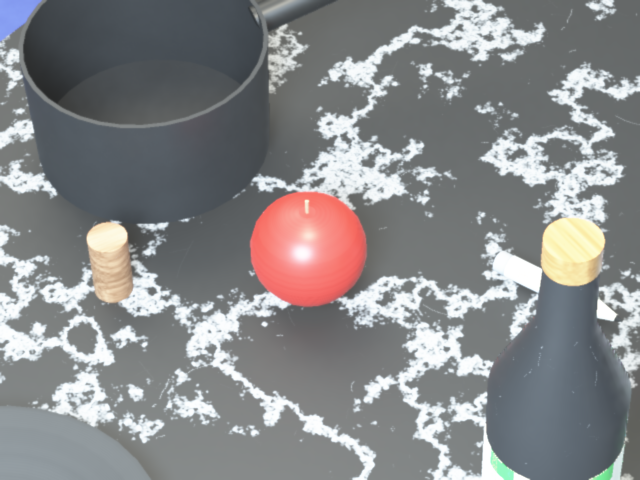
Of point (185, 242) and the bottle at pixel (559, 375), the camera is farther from point (185, 242).
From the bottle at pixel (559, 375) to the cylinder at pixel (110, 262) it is 0.40 metres.
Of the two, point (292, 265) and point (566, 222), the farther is point (292, 265).
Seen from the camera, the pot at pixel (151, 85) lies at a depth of 1.57 metres.
